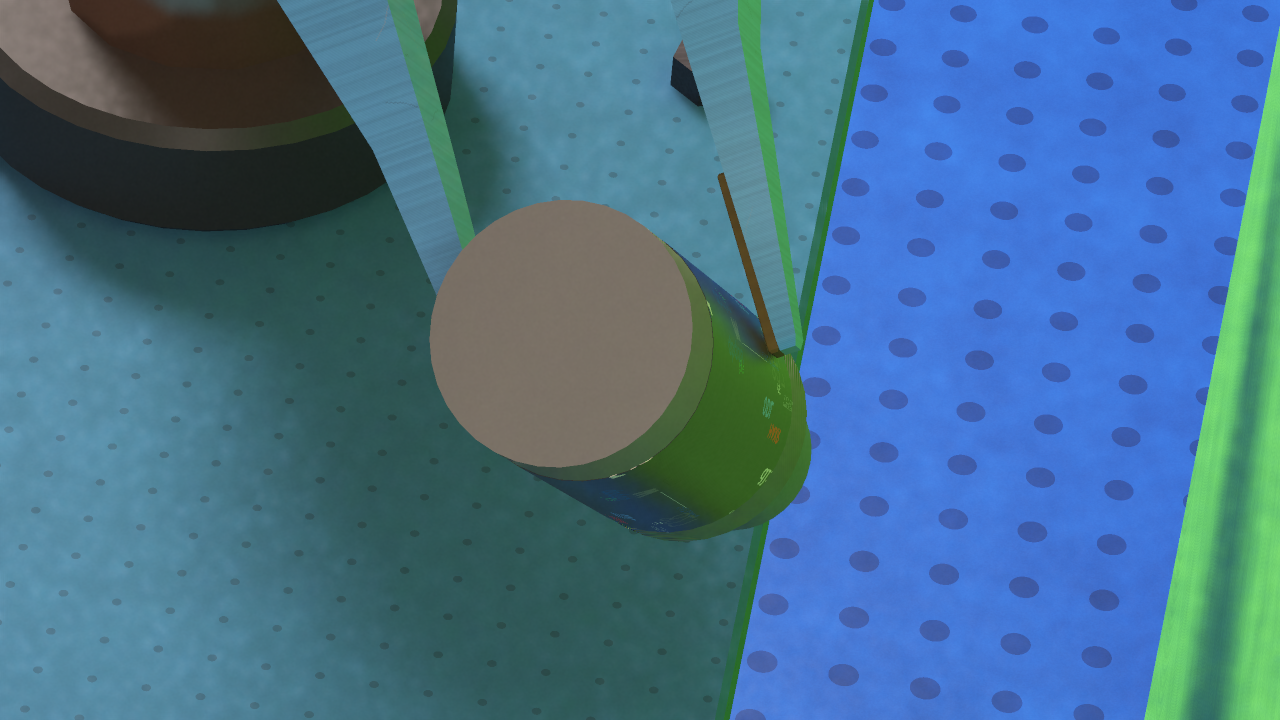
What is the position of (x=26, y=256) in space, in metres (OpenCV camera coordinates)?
(-0.158, -0.027, 1.426)

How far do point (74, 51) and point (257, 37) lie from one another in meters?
0.048

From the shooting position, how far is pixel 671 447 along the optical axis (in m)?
0.929

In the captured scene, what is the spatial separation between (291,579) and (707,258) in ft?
0.534

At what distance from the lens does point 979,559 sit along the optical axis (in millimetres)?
2310

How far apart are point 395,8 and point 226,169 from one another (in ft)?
1.398

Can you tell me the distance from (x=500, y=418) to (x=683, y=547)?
450 mm

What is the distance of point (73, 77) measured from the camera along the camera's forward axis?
142.6 centimetres

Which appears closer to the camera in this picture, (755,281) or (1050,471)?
(755,281)

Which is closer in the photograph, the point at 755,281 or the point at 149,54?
the point at 755,281

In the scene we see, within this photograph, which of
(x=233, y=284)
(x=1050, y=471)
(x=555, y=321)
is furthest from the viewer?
(x=1050, y=471)

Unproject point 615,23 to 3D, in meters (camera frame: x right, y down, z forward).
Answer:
(-0.007, -0.092, 1.513)

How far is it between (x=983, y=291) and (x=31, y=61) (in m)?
1.051

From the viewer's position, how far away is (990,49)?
2557 mm

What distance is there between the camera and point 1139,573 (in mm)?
2310

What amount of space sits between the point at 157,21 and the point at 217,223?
0.055 meters

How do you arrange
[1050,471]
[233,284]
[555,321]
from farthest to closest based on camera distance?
[1050,471]
[233,284]
[555,321]

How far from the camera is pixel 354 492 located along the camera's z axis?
137.1 cm

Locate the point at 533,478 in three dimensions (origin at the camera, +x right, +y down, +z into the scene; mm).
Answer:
(-27, 30, 1380)

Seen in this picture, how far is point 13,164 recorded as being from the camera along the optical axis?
4.738 feet

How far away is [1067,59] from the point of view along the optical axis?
2556mm

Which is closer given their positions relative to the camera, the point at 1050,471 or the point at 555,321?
the point at 555,321

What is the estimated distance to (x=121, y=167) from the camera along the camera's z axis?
1.422 m
